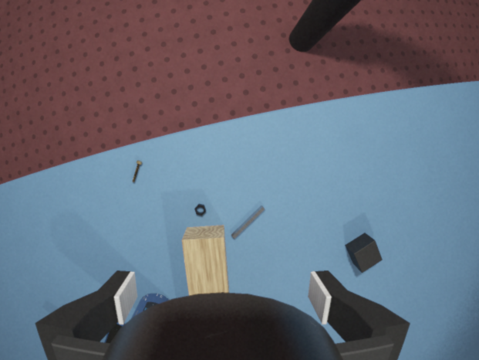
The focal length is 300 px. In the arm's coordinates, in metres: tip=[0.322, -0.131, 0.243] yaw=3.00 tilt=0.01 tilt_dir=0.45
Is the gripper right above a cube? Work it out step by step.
Cube: pixel (363, 252)
Where the gripper would land: (224, 189)
Gap right in the picture ≈ 0.181 m
Gap up in the picture ≈ -0.076 m
Picture right, in the arm's axes = (cos(yaw), sin(yaw)) = (cos(3.00), sin(3.00)) = (-0.990, 0.141)
Picture up, in the arm's axes = (-sin(yaw), cos(yaw)) = (-0.141, -0.990)
Move = gap right · picture right + gap up · picture up = 0.181 · (-0.990, 0.141) + (-0.076) · (-0.141, -0.990) = (-0.168, 0.101) m
Goal = tip + move = (0.322, -0.131) + (-0.168, 0.101) = (0.154, -0.030) m
Distance to move = √((-0.168)² + 0.101²) = 0.196 m
Lined up (within 0.02 m)? 0.196 ≥ 0.02, so no
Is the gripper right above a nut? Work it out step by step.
Nut: pixel (199, 212)
Where the gripper would land: (224, 189)
Gap right in the picture ≈ -0.031 m
Gap up in the picture ≈ -0.028 m
Picture right, in the arm's axes = (cos(yaw), sin(yaw)) = (cos(3.00), sin(3.00)) = (-0.990, 0.141)
Picture up, in the arm's axes = (-sin(yaw), cos(yaw)) = (-0.141, -0.990)
Move = gap right · picture right + gap up · picture up = -0.031 · (-0.990, 0.141) + (-0.028) · (-0.141, -0.990) = (0.035, 0.023) m
Goal = tip + move = (0.322, -0.131) + (0.035, 0.023) = (0.357, -0.108) m
Distance to move = √(0.035² + 0.023²) = 0.042 m
Lined up (within 0.02 m)? 0.042 ≥ 0.02, so no
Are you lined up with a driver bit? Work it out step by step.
Driver bit: pixel (247, 222)
Where the gripper would land: (224, 189)
Gap right in the picture ≈ 0.030 m
Gap up in the picture ≈ -0.039 m
Picture right, in the arm's axes = (cos(yaw), sin(yaw)) = (cos(3.00), sin(3.00)) = (-0.990, 0.141)
Picture up, in the arm's axes = (-sin(yaw), cos(yaw)) = (-0.141, -0.990)
Move = gap right · picture right + gap up · picture up = 0.030 · (-0.990, 0.141) + (-0.039) · (-0.141, -0.990) = (-0.024, 0.043) m
Goal = tip + move = (0.322, -0.131) + (-0.024, 0.043) = (0.298, -0.088) m
Distance to move = √((-0.024)² + 0.043²) = 0.049 m
Lined up (within 0.02 m)? 0.049 ≥ 0.02, so no
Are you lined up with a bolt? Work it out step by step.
Bolt: pixel (136, 170)
Where the gripper would land: (224, 189)
Gap right in the picture ≈ -0.110 m
Gap up in the picture ≈ 0.027 m
Picture right, in the arm's axes = (cos(yaw), sin(yaw)) = (cos(3.00), sin(3.00)) = (-0.990, 0.141)
Picture up, in the arm's axes = (-sin(yaw), cos(yaw)) = (-0.141, -0.990)
Move = gap right · picture right + gap up · picture up = -0.110 · (-0.990, 0.141) + 0.027 · (-0.141, -0.990) = (0.105, -0.042) m
Goal = tip + move = (0.322, -0.131) + (0.105, -0.042) = (0.427, -0.173) m
Distance to move = √(0.105² + (-0.042)²) = 0.113 m
Lined up (within 0.02 m)? 0.113 ≥ 0.02, so no
